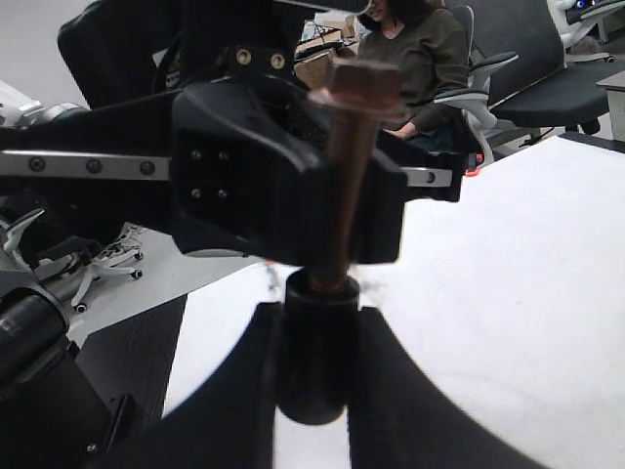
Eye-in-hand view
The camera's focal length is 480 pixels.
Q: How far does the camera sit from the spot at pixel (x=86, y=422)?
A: Close to 442 millimeters.
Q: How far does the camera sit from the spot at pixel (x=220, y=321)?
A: Close to 603 millimeters.
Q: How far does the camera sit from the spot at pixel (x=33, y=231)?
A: Close to 2974 millimeters.
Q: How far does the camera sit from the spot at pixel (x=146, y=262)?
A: Close to 3276 millimeters.
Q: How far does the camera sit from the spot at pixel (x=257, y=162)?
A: Close to 112 millimeters.
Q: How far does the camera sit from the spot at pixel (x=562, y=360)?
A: Close to 349 millimeters.
